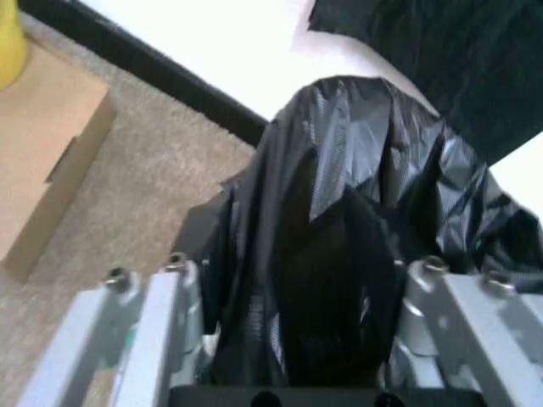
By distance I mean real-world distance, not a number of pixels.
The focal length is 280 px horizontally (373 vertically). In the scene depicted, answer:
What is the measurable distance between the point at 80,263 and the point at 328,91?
11.95 inches

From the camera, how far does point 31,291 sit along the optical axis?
0.274m

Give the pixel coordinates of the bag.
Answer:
[356,220]

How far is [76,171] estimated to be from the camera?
0.316m

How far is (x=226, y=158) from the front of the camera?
0.451m

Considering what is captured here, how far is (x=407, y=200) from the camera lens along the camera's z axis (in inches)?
7.09

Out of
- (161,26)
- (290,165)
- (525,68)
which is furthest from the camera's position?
(161,26)

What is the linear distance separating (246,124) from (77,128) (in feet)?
0.777

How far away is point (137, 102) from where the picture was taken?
0.411 meters

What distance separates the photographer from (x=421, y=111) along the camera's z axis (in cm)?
18.1

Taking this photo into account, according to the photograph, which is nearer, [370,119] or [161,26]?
[370,119]

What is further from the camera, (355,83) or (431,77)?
(431,77)

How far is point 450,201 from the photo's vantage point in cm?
20.4

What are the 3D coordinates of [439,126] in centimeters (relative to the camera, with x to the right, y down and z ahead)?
(11.7, -4.1, 19.0)

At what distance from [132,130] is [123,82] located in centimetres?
6.6

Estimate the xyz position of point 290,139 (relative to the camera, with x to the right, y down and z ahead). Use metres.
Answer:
(0.010, -0.025, 0.139)

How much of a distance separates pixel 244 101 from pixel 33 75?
0.258m

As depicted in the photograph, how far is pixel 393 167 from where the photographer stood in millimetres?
170
